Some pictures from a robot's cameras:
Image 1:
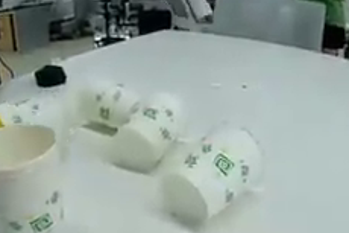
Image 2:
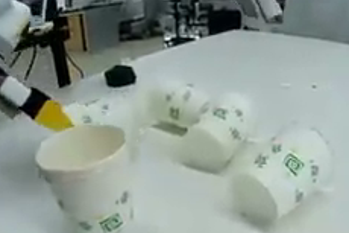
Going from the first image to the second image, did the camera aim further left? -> yes
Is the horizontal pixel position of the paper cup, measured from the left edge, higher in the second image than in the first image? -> yes
